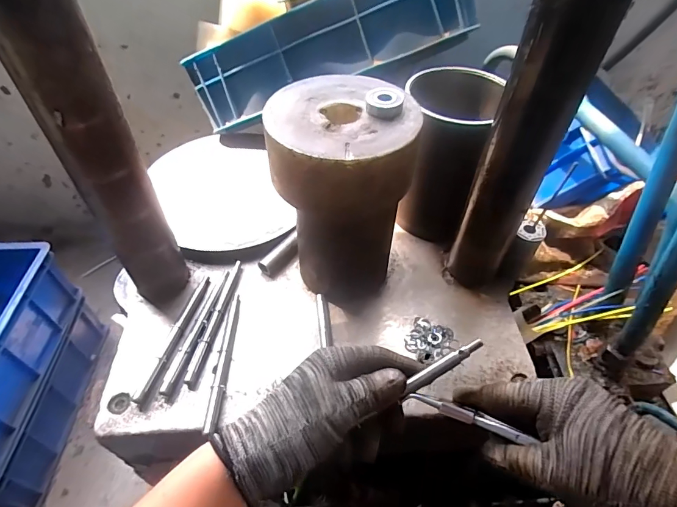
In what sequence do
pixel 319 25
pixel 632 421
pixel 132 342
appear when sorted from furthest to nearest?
1. pixel 319 25
2. pixel 132 342
3. pixel 632 421

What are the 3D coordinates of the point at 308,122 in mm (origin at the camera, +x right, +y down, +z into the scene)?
(-27, -119, 373)

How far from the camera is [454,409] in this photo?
1.047 ft

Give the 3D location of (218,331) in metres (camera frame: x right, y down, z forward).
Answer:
(-0.138, 0.090, 0.472)

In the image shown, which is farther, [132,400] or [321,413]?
[132,400]

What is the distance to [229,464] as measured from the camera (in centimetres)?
27.4

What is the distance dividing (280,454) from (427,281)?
313mm

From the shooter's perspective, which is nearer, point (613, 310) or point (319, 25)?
point (613, 310)

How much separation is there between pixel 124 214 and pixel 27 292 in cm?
45.2

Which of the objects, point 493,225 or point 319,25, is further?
point 319,25

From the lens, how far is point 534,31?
0.32m

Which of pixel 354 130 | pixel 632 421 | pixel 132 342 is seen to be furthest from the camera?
pixel 132 342

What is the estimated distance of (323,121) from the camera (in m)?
0.38

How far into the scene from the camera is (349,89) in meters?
0.41

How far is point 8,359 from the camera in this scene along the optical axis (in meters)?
0.67

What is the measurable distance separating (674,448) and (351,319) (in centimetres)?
30.8

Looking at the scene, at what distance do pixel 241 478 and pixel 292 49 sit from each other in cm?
56.0

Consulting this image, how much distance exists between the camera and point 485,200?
446mm

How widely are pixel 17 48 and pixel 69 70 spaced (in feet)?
0.10

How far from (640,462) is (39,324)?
0.88 m

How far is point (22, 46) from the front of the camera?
0.28 meters

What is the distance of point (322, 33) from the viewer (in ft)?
1.96

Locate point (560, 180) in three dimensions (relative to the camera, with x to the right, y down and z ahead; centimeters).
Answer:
(37.2, -12.2, 69.3)
